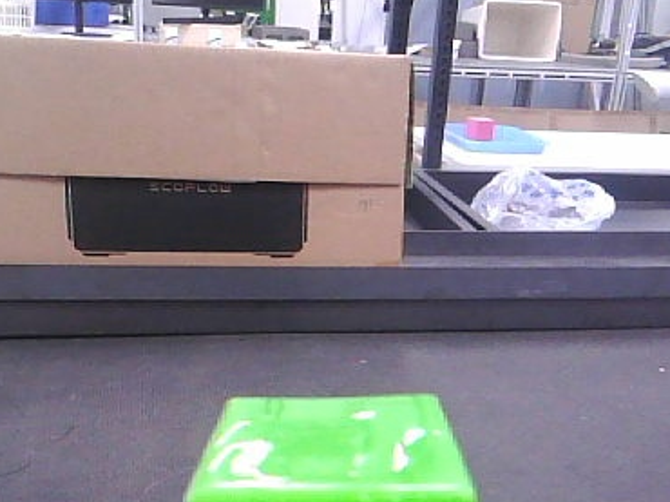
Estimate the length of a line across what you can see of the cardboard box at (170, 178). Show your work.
True size ≈ 20.5 cm
Edge pixels: (169, 263), (173, 47)
Size in pixels = sqrt((173 - 169)^2 + (263 - 47)^2) = 216 px
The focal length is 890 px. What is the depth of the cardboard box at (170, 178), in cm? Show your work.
Depth = focal length * true size / size in pixels = 890 * 20.5 / 216 = 84.5 cm
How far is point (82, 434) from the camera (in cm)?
72.4
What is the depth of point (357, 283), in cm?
92.5
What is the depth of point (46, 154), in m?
0.851
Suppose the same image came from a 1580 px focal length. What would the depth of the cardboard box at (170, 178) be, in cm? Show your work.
Depth = focal length * true size / size in pixels = 1580 * 20.5 / 216 = 150.0 cm
